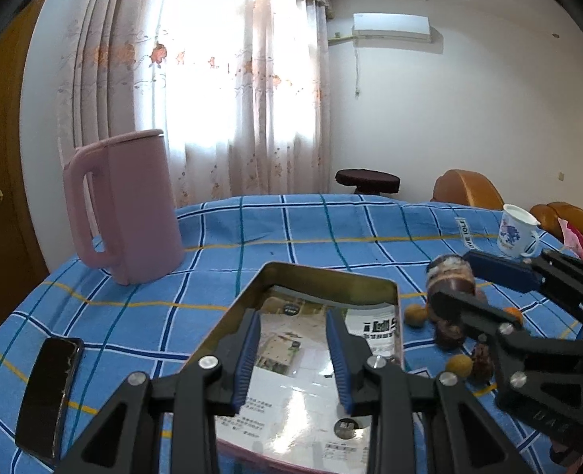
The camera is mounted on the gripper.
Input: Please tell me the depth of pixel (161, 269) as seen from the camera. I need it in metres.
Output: 0.323
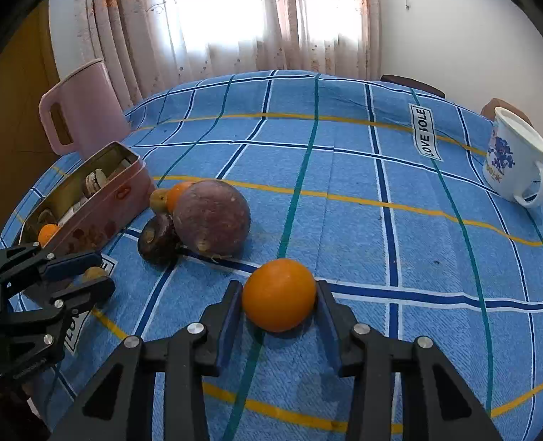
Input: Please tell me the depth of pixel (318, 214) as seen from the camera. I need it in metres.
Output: 0.164
